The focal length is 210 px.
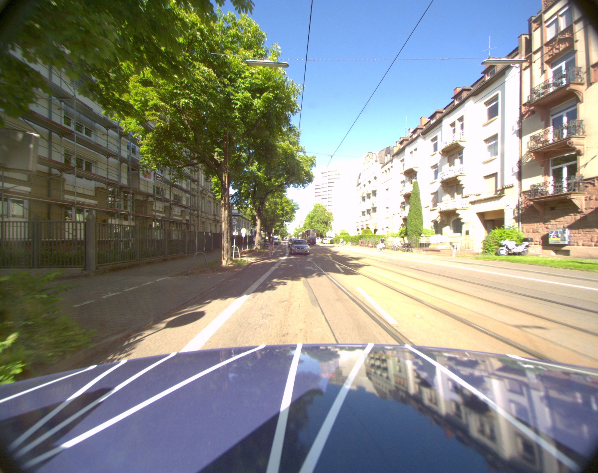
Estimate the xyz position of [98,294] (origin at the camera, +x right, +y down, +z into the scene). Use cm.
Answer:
(-586, 161, 609)

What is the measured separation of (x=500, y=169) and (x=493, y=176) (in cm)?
87

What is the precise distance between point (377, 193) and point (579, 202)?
97.7ft

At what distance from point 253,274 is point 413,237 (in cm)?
1883

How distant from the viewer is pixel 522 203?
16.7 meters

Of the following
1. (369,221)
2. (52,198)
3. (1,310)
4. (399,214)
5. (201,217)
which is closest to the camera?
(1,310)

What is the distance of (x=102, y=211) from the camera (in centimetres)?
1385

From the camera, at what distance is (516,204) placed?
55.9 feet

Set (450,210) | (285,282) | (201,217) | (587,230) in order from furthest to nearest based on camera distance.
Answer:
(201,217) → (450,210) → (587,230) → (285,282)

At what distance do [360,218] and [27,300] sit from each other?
183 ft

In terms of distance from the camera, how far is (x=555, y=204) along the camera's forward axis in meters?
14.7

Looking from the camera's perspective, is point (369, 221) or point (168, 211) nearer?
point (168, 211)

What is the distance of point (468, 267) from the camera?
40.5 ft

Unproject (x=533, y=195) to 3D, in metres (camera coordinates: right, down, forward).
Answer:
(17.49, -3.20, 15.71)

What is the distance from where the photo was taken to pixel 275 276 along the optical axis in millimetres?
9277

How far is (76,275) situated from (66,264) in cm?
92

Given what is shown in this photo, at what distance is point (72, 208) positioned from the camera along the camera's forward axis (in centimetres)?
1199

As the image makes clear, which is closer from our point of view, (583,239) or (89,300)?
(89,300)

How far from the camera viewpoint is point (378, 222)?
1642 inches

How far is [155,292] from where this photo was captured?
21.6 ft

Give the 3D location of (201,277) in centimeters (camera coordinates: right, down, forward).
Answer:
(-417, 164, 892)

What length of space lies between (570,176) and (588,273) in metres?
13.7

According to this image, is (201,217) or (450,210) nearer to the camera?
(450,210)
